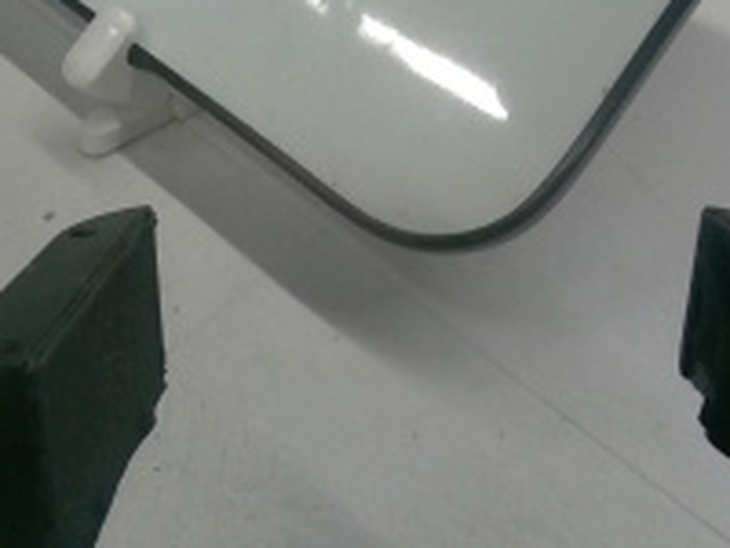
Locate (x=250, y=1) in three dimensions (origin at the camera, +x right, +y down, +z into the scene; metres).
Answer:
(-0.027, -0.065, 0.184)

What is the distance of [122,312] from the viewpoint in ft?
0.289

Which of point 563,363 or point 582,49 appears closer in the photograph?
point 582,49

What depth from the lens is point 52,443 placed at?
2.76 inches

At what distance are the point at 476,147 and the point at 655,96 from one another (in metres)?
0.125

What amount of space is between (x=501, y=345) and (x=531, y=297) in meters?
0.017

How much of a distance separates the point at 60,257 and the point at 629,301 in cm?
15.4

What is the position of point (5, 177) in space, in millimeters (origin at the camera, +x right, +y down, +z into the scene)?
(-93, -25, 202)

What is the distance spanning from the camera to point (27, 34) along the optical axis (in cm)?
23.8

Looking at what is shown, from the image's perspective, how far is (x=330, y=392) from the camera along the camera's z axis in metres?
0.176

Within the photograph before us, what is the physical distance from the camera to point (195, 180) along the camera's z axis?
20.9 cm

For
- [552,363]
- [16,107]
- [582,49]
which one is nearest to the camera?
[582,49]

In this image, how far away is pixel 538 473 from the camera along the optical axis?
17.1 centimetres

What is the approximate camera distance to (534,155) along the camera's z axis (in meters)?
0.158

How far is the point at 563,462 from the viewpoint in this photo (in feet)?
0.568

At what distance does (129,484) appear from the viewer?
0.158m

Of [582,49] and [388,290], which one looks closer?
[582,49]

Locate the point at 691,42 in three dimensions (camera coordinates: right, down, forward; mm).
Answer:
(118, -84, 282)

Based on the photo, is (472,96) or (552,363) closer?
(472,96)

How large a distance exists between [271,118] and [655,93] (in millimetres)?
145

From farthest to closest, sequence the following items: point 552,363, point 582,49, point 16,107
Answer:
point 16,107, point 552,363, point 582,49

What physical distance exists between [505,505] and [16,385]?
0.394ft
